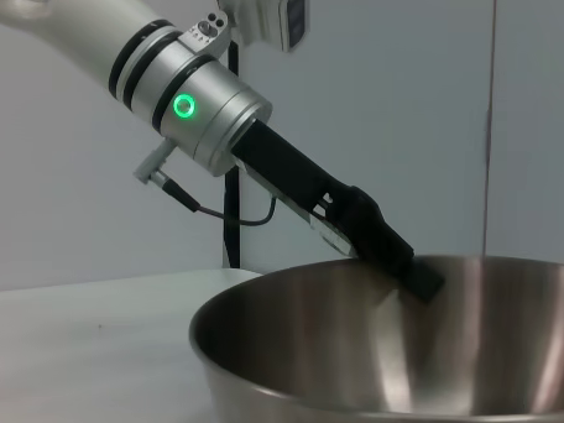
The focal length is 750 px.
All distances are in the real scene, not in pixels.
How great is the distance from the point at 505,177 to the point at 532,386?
0.302 m

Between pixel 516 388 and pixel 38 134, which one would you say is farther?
pixel 38 134

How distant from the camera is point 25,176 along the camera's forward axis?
2.704 feet

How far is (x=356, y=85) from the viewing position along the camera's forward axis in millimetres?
776

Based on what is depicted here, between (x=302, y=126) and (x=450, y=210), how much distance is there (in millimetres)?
223

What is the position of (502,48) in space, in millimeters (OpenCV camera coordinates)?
(188, -139, 638)

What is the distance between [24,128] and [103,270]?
0.627ft

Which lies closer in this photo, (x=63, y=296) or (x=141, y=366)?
(x=141, y=366)

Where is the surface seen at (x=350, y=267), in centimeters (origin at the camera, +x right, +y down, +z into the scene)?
(3.9, 3.2, 42.2)

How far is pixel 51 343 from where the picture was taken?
0.632 meters

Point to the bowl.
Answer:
[450, 407]

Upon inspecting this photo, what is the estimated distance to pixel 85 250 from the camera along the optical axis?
0.879 meters

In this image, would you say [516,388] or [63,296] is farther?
[63,296]

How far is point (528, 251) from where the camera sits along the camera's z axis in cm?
64.1

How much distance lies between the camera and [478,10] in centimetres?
65.2

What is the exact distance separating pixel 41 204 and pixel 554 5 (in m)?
0.563

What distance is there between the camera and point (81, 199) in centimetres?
86.4

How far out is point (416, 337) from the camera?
0.417 metres
